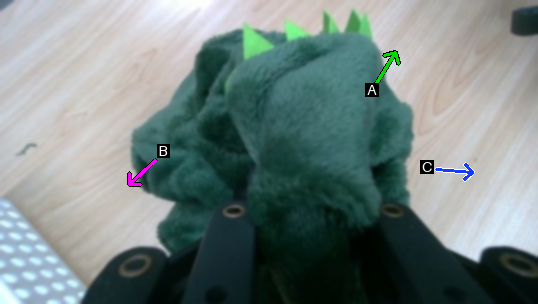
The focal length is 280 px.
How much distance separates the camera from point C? That's 9.6 inches.
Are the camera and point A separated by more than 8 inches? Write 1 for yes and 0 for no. 1
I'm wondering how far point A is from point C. About 5.5 inches, straight-line.
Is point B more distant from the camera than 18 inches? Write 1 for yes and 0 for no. 0
